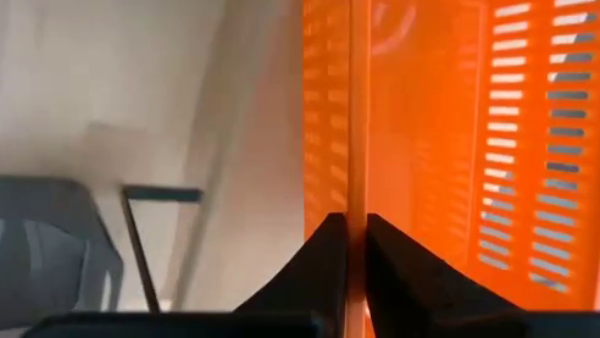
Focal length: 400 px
need distance the surface at (318, 286) to the surface at (400, 128)
No need to be exact. Tell me briefly. About 13 cm.
need distance the surface at (444, 189) to the surface at (529, 175)
No need to be exact. Tell me briefly. About 4 cm.
need distance the surface at (311, 288) to the surface at (435, 312)
No need to be exact. Tell me briefly. About 2 cm.
Which of the surface at (444, 189) and the surface at (104, 248) is at the greater distance from the camera? Tell me briefly. My answer is the surface at (104, 248).
Which is the far one, the surface at (311, 288) or the surface at (400, 128)? Tell me briefly. The farther one is the surface at (400, 128).
How far does the camera sit from the surface at (318, 286)? No need to be exact. Tell me briefly. The camera is 7 cm from the surface at (318, 286).
